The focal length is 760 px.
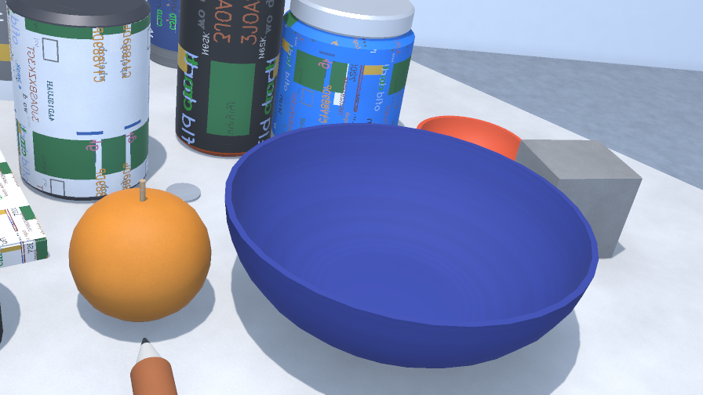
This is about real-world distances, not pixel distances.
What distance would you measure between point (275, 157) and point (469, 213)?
0.387ft

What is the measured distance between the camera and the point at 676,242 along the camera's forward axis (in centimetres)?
50.0

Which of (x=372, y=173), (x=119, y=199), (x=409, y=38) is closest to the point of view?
(x=119, y=199)

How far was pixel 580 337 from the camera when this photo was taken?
397 millimetres

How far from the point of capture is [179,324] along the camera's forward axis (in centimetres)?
35.9

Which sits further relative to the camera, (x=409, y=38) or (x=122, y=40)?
(x=409, y=38)

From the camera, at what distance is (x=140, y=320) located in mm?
342

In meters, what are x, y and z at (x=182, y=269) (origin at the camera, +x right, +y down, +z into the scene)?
(-0.074, 0.032, 0.333)

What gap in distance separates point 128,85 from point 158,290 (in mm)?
138

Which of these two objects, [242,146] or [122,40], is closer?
[122,40]

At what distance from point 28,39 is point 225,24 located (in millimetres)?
116

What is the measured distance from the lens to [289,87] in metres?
0.503

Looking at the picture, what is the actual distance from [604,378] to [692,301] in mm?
107

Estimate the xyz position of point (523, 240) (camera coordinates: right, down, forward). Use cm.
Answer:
(9.5, 2.4, 41.7)

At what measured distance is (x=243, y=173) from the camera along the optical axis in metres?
0.384

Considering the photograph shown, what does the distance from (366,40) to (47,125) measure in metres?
0.195

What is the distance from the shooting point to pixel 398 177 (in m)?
0.452

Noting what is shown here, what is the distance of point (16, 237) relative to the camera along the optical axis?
0.378 metres

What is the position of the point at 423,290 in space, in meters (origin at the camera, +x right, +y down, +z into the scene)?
(0.038, 0.050, 0.405)

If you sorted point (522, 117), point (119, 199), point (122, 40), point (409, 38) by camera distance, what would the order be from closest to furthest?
point (119, 199)
point (122, 40)
point (409, 38)
point (522, 117)

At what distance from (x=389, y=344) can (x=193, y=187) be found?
0.681 feet

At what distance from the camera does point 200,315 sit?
1.205 ft
